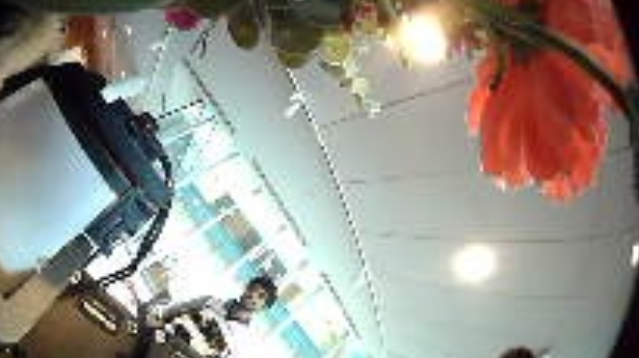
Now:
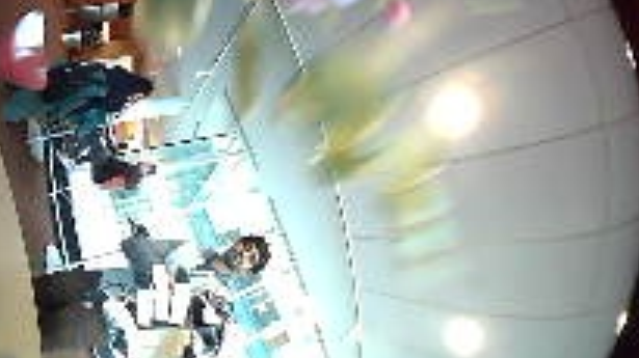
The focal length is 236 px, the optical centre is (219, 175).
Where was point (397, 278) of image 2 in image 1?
[395, 216]
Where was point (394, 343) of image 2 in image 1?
[404, 279]
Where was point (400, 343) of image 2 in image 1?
[410, 278]
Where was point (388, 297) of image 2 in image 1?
[389, 235]
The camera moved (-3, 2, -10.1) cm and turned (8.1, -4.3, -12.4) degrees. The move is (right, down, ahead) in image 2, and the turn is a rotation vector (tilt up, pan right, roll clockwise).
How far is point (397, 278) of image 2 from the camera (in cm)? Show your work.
Match in image 1: (395, 216)
Lens distortion: too large to triangulate
Depth ≈ 163.1 cm
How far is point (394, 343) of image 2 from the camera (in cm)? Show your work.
Match in image 1: (404, 279)
Lens distortion: too large to triangulate
Depth ≈ 164.1 cm
